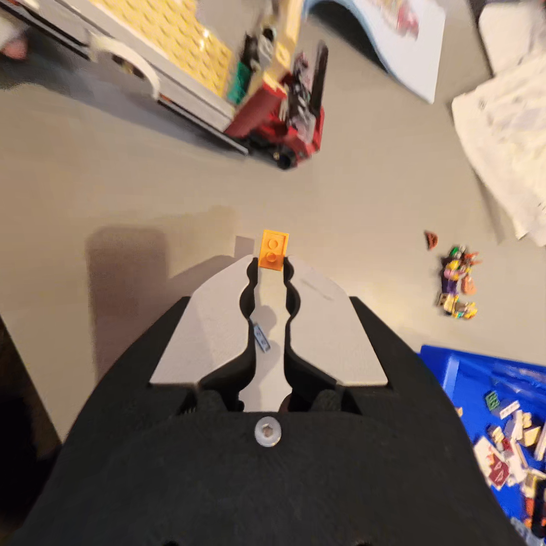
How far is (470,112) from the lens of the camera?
0.924 ft

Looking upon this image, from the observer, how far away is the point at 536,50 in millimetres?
335

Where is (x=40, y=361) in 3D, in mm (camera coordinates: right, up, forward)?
(-147, -56, 145)

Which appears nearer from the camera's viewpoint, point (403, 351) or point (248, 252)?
point (403, 351)

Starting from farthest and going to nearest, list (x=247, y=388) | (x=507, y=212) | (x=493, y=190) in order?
(x=507, y=212) → (x=493, y=190) → (x=247, y=388)

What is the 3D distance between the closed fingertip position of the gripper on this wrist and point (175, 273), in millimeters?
79

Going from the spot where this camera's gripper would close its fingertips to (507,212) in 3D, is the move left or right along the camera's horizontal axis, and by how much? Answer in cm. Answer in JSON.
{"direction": "right", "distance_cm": 31.1}

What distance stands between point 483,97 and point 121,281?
44.8cm

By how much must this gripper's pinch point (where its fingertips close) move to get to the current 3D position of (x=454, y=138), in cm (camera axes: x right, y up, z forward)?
(22.4, 15.7, 13.6)

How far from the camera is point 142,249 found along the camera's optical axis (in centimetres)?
16.8

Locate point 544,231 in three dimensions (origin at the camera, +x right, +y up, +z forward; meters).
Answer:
(0.305, 0.046, 0.257)

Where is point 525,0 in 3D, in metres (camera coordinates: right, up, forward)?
(0.383, 0.412, 0.347)

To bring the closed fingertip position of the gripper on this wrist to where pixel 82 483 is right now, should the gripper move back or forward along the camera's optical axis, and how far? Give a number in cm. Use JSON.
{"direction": "back", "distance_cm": 9.9}

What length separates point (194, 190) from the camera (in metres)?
0.18

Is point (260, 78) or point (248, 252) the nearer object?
point (260, 78)

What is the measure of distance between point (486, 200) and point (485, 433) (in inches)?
10.95

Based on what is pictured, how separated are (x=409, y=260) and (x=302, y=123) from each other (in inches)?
6.96

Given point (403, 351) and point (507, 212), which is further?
point (507, 212)

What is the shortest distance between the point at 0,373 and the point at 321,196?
26.6cm

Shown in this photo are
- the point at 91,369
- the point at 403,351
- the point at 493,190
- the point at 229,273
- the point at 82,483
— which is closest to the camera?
the point at 82,483

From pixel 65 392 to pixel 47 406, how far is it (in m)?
0.01

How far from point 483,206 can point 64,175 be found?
1.409 feet

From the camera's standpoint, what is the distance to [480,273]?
0.28 metres

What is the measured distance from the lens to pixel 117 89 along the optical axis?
16.9 cm

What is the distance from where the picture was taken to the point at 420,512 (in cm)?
4.0

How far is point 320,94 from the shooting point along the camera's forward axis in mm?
169

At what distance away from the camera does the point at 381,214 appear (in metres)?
0.24
